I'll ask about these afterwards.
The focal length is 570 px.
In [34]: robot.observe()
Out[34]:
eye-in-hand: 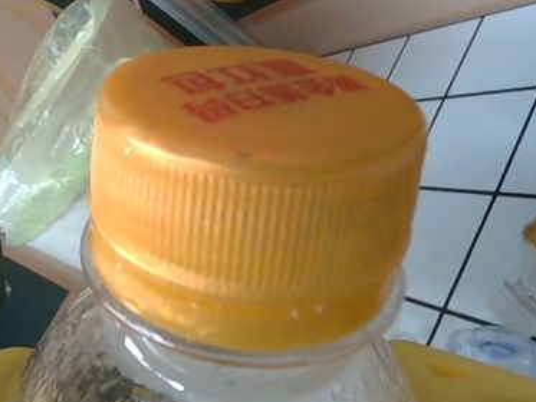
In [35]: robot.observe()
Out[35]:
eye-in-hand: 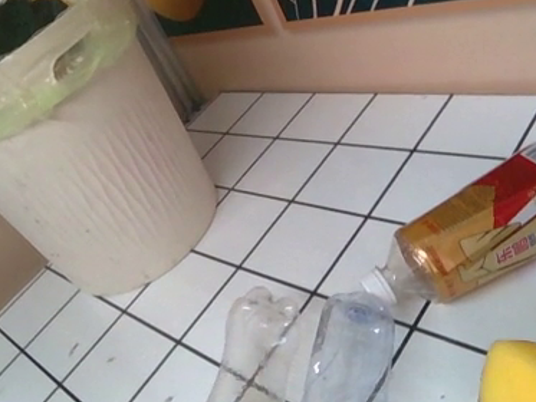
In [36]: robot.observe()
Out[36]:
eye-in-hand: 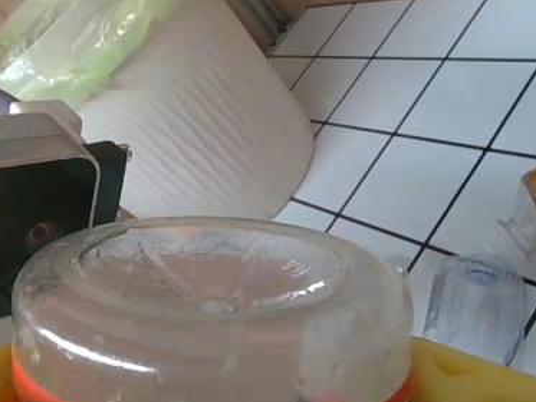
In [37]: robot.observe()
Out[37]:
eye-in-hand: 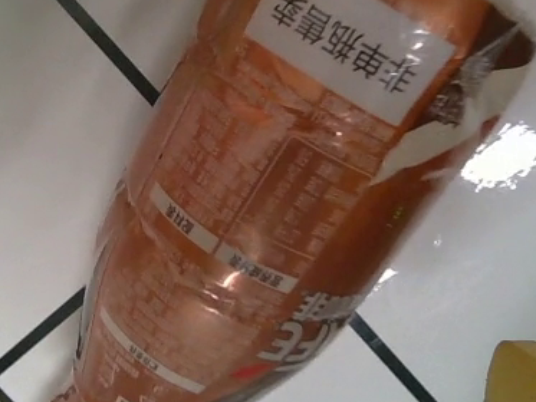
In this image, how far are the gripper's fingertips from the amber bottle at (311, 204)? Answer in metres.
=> 0.033 meters
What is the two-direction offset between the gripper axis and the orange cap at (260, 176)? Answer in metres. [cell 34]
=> right 0.005 meters and up 0.046 meters
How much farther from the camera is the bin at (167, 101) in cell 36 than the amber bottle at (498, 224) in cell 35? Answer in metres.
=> 0.085 meters
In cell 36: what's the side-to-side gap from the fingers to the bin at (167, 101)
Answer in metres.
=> left 0.028 meters
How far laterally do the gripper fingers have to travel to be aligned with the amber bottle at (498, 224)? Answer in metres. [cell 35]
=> right 0.216 meters
